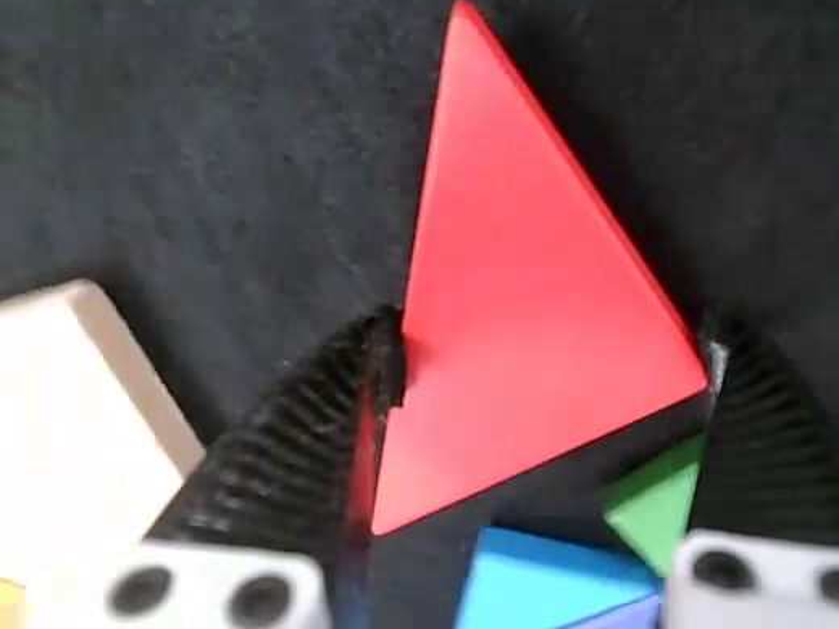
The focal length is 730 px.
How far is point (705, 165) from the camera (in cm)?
11.3
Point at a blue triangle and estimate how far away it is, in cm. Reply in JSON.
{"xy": [528, 581], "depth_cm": 13.9}
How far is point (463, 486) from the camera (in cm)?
13.1
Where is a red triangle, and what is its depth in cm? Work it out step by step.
Position in the image: (546, 339)
Edge pixels: (412, 266), (671, 304)
Apparent size = √((671 − 412)² + (304 − 266)²) = 262 px
Physical size ≈ 4.0 cm
Depth = focal length × physical size ÷ apparent size = 730 × 4.0 ÷ 262 = 11.1 cm
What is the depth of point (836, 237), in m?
0.117
